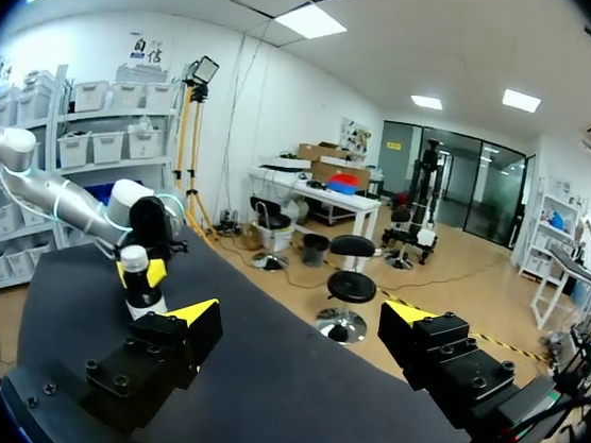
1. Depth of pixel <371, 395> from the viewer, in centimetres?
26.5 cm
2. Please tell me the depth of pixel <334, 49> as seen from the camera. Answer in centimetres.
226.6 cm
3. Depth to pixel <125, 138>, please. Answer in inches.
49.9 in
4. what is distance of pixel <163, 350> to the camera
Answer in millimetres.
59 mm
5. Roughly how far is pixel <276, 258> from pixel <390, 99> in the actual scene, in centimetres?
380.3 cm
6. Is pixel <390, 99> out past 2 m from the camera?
yes
